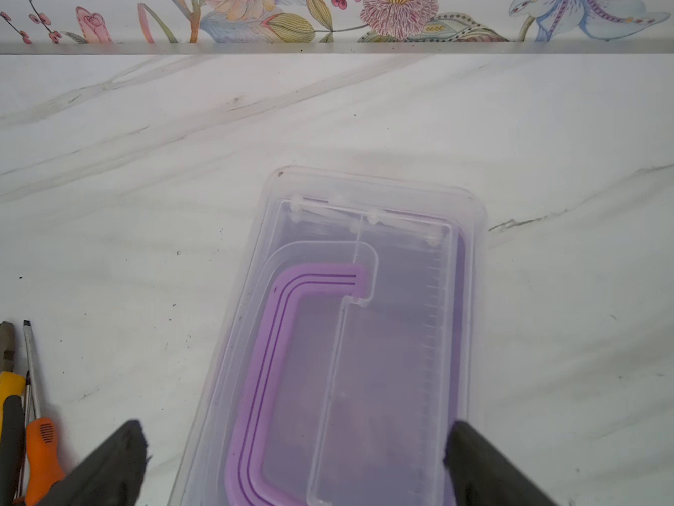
Scanning the picture left to right like English text, which would you reach first, the orange screwdriver at (42, 455) or the purple handle at (266, 383)?
Answer:
the orange screwdriver
In a horizontally flipped copy of this photo, which side of the orange screwdriver at (42, 455) would the purple handle at (266, 383) be on: left or right?
Answer:
left
